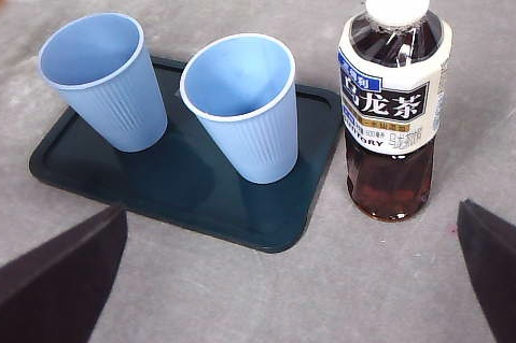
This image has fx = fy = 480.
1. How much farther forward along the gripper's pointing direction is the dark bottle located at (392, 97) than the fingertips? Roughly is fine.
14 cm
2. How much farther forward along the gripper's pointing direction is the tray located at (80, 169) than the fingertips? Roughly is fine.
28 cm
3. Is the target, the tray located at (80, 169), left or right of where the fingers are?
left
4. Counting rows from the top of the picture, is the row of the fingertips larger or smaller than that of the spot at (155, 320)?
smaller
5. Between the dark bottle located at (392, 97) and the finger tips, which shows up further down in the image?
the finger tips
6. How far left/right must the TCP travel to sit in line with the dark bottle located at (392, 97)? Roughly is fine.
right: 5 cm
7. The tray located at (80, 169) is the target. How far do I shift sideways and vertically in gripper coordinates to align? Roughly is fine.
left: 19 cm; down: 14 cm
